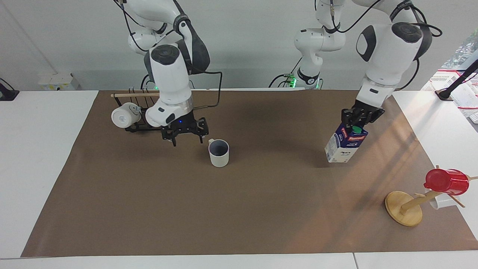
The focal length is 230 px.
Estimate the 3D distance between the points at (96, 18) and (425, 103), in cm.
204.3
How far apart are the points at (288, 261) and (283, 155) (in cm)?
41.4
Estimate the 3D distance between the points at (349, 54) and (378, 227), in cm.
144.1
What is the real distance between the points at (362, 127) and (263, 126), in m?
0.448
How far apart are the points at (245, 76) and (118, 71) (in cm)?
103.6
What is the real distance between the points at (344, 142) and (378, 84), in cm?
25.4
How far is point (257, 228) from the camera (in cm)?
83.5
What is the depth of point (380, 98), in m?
0.599
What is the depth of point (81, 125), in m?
1.085
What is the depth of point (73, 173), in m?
0.943
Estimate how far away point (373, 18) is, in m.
1.599
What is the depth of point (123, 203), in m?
0.879
